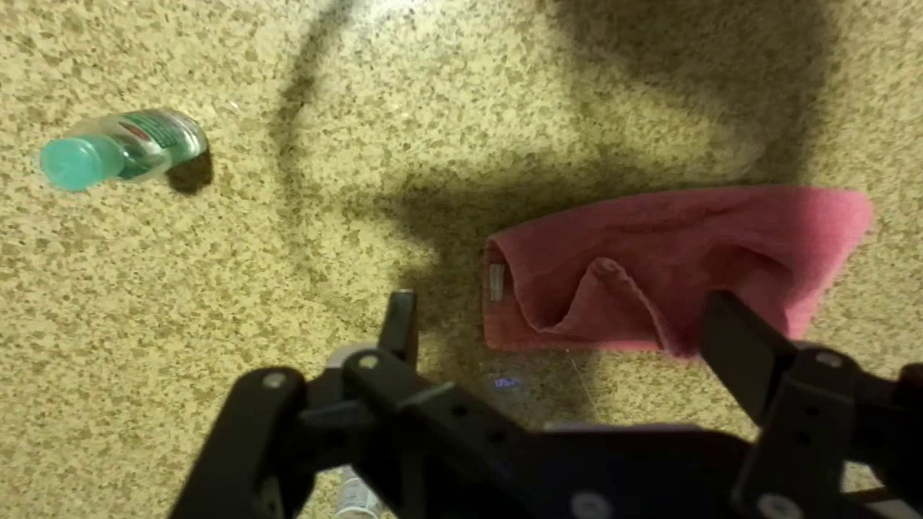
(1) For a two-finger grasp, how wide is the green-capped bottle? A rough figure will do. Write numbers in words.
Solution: four centimetres
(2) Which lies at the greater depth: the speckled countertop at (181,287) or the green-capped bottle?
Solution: the speckled countertop
